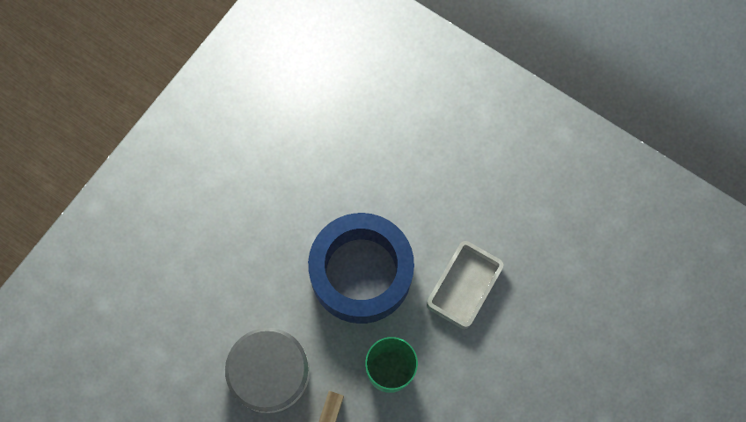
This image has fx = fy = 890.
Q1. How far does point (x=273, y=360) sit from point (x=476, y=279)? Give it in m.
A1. 0.235 metres.

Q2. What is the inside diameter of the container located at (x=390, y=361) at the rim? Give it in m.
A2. 0.048 metres.

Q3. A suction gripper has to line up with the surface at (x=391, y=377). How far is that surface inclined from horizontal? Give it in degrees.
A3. 0°.

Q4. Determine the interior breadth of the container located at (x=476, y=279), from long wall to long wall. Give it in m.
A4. 0.044 metres.

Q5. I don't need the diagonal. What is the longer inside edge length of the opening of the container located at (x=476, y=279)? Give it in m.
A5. 0.075 metres.

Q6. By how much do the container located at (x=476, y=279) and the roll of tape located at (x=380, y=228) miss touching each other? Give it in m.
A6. 0.023 metres.

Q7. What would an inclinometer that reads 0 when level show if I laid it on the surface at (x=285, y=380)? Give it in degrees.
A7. 0°.

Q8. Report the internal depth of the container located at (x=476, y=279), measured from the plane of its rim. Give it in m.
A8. 0.014 metres.

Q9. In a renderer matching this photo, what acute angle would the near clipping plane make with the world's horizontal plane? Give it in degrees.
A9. 16°.

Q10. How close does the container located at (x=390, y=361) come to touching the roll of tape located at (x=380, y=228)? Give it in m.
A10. 0.030 metres.

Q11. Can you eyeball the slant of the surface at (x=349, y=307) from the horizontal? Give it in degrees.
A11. 0°.

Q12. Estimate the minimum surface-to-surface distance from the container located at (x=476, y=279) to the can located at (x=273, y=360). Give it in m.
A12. 0.139 metres.

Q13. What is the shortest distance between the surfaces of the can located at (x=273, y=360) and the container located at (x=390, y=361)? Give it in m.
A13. 0.060 metres.

